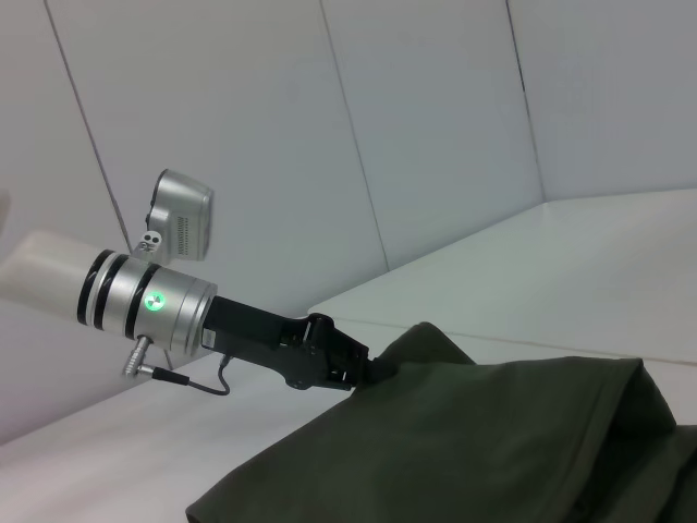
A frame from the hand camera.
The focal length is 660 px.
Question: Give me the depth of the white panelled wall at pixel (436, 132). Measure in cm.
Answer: 113.9cm

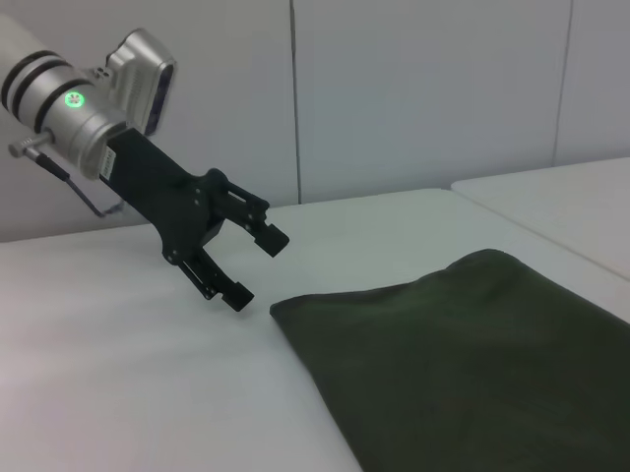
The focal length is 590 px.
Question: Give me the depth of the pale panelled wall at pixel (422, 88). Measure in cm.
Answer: 77.6cm

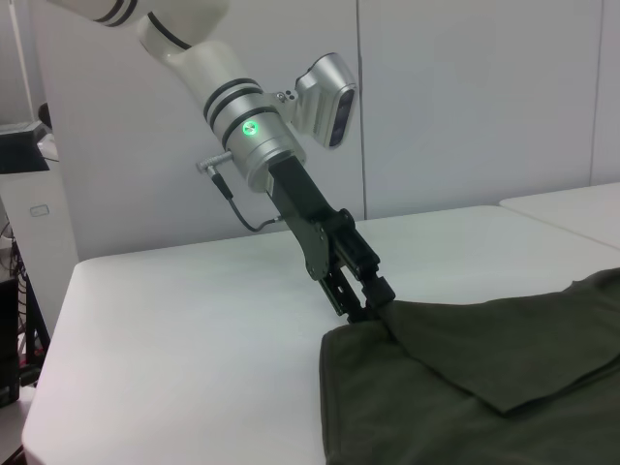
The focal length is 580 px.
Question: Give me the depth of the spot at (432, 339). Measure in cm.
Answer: 47.2cm

